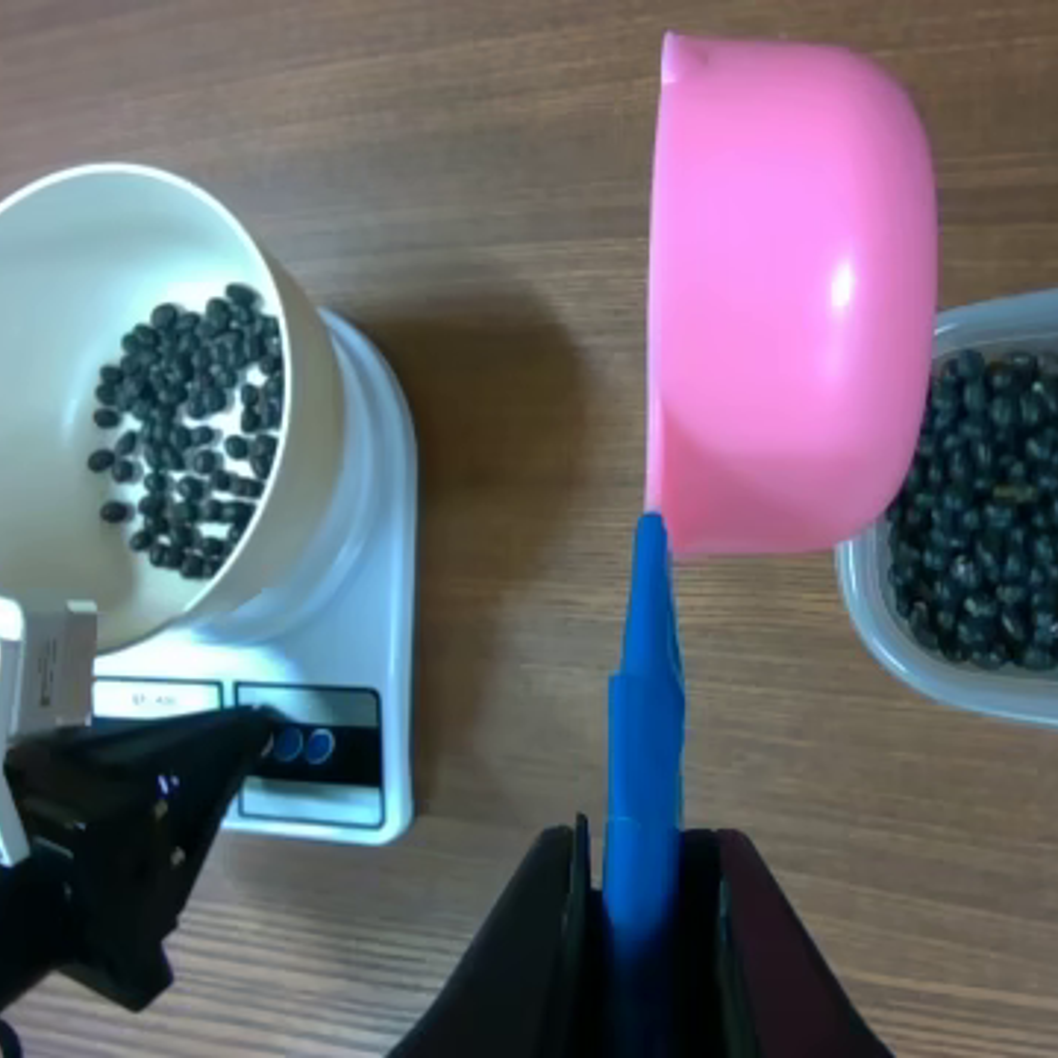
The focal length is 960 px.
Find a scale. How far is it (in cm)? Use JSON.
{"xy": [304, 650], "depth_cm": 37.5}
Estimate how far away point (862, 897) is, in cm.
33.5
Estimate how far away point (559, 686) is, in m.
0.371
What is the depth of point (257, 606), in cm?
35.8
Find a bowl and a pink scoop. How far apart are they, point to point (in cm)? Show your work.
Bowl: at (110, 239), depth ≈ 35.2 cm
Pink scoop: at (794, 180), depth ≈ 10.7 cm
Difference across the image ≈ 22.8 cm
Depth difference = 35.2 - 10.7 = 24.5 cm
Straight-line distance = √(difference across the image² + depth difference²) = √(22.8² + 24.5²) = 33.5 cm
